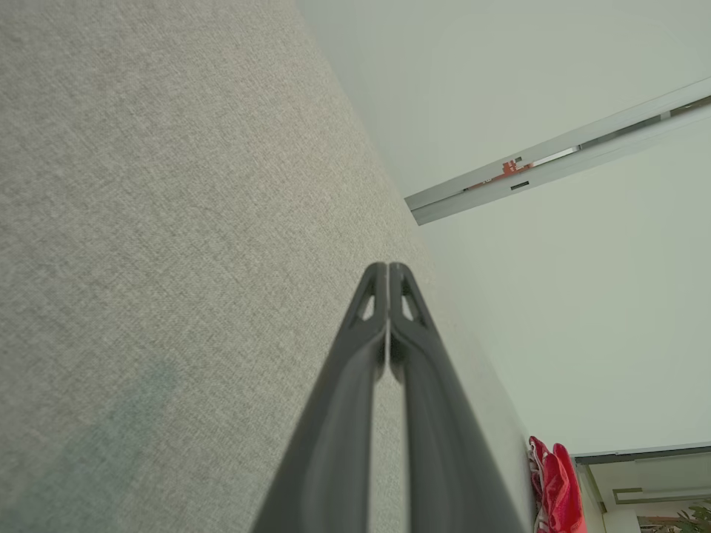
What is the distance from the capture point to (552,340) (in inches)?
34.81

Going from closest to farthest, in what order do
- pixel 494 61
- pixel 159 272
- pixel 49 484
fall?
pixel 49 484 < pixel 159 272 < pixel 494 61

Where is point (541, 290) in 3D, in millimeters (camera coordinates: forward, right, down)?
(808, 431, 55)

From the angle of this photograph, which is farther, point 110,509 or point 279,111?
point 279,111

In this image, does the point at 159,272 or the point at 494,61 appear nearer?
the point at 159,272

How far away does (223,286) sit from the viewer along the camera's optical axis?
0.578 ft

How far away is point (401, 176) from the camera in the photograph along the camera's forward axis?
73.7 cm

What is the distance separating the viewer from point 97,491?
0.399 feet

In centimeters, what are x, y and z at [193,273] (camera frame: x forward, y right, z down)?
(16.5, -7.2, 0.3)

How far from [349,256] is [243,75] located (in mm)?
141

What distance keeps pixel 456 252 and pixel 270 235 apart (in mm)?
660

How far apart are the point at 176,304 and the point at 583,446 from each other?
136.3 centimetres

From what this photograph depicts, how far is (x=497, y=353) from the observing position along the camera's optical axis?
957mm

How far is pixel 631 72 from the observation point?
1.718ft

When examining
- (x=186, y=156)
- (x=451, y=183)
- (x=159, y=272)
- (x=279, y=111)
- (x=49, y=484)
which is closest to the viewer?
(x=49, y=484)

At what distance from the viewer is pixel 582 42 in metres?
0.520

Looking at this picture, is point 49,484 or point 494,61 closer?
point 49,484

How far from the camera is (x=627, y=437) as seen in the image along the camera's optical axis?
102.9cm

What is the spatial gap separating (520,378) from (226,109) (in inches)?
40.69

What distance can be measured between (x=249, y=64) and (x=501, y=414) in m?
0.530

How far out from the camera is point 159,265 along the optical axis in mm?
154

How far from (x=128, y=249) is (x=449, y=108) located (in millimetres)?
622

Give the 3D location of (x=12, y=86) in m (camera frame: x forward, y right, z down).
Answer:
(0.126, -0.123, -0.064)
